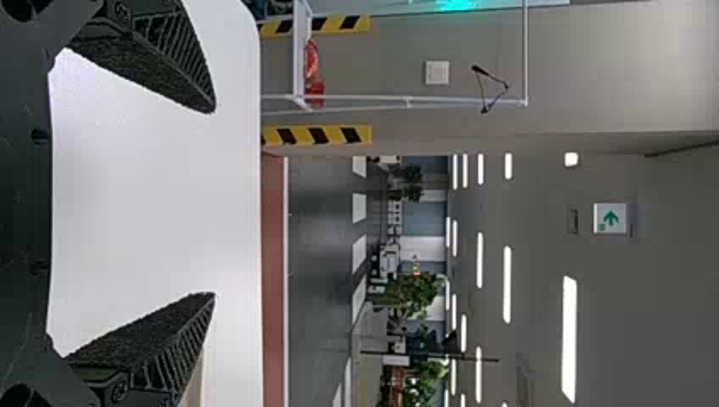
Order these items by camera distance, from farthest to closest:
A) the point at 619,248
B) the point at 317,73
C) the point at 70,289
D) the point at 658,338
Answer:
1. the point at 619,248
2. the point at 658,338
3. the point at 317,73
4. the point at 70,289

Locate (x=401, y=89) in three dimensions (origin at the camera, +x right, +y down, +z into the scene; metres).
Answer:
(0.232, -0.634, 2.058)

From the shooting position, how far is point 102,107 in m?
0.255

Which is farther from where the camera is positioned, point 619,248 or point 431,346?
point 431,346

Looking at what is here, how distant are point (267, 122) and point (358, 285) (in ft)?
18.542

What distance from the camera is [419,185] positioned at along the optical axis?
9.748 m

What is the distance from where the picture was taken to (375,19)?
6.843 ft

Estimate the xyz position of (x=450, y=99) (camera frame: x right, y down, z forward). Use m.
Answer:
(0.436, -0.495, 1.766)

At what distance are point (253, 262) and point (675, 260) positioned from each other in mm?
2857

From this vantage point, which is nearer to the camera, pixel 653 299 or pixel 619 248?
pixel 653 299

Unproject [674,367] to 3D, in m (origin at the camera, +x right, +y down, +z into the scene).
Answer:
(2.033, 1.069, 2.354)

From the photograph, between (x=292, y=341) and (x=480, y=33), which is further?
(x=292, y=341)

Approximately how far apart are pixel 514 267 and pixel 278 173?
4.486m

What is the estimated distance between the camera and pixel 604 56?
1899mm

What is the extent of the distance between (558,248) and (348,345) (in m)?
3.651

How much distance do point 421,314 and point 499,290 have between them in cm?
247.8

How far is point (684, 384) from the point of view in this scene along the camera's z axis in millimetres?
2279

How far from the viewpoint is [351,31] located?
2.102 m

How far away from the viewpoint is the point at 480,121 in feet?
6.527

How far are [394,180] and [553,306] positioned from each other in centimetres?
599.9

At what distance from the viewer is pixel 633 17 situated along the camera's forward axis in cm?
188.4

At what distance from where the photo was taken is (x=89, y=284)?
244 mm

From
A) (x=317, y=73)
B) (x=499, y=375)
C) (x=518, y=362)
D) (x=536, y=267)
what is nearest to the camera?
(x=317, y=73)
